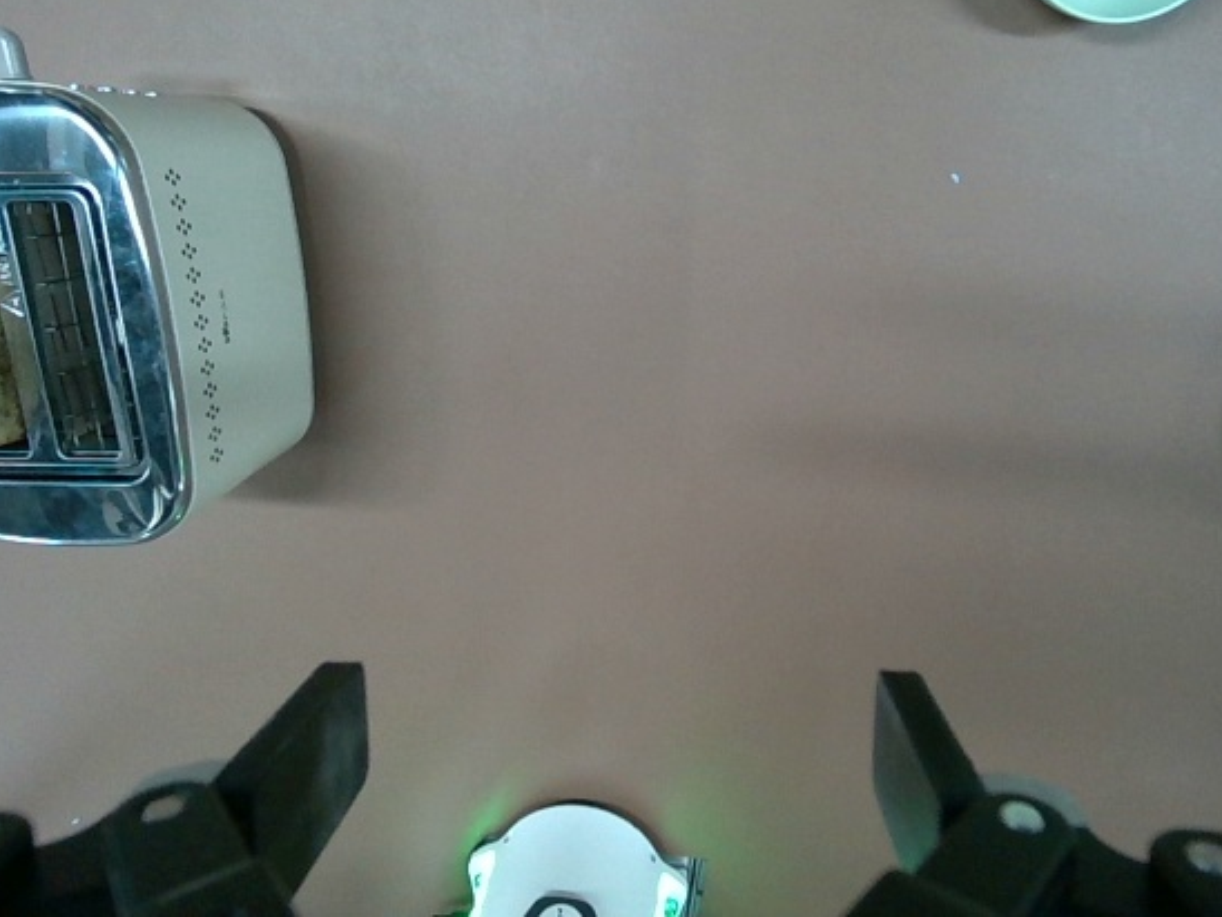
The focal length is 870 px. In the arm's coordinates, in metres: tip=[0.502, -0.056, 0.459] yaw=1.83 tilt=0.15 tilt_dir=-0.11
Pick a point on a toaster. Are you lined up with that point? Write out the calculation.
Toaster: at (130, 219)
Going straight down, the gripper lands at: (697, 329)
Gap right in the image ≈ -0.287 m
Gap up in the image ≈ 0.088 m
Image right, in the arm's axes = (cos(yaw), sin(yaw)) = (cos(1.83), sin(1.83)) = (-0.256, 0.967)
Image up, in the arm's axes = (-sin(yaw), cos(yaw)) = (-0.967, -0.256)
Move = gap right * image right + gap up * image up = -0.287 * (-0.256, 0.967) + 0.088 * (-0.967, -0.256) = (-0.012, -0.300) m
Goal = tip + move = (0.502, -0.056) + (-0.012, -0.300) = (0.490, -0.356) m
Length of the move = sqrt((-0.012)^2 + (-0.300)^2) = 0.300 m
Lined up (within 0.02 m)? 0.300 >= 0.02, so no
